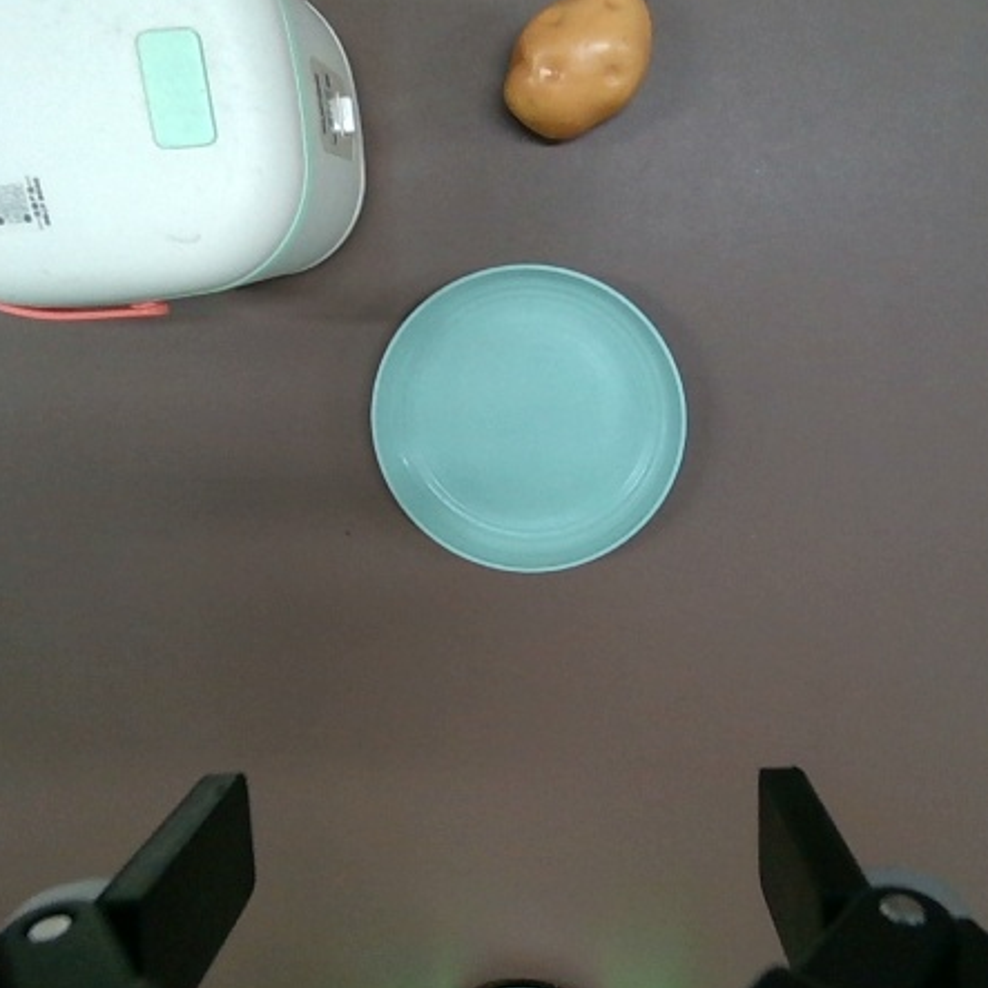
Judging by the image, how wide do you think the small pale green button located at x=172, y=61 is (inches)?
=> 1.0 inches.
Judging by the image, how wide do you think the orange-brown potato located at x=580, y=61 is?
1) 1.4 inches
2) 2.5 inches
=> 2) 2.5 inches
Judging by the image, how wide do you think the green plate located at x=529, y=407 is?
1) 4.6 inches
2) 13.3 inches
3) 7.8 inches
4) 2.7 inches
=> 3) 7.8 inches
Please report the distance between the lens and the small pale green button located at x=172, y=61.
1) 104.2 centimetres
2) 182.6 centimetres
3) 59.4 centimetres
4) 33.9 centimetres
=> 4) 33.9 centimetres
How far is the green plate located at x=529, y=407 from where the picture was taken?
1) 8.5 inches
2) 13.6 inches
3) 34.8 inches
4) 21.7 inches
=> 4) 21.7 inches
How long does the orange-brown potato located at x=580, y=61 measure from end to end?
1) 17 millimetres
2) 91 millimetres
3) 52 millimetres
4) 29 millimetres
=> 2) 91 millimetres
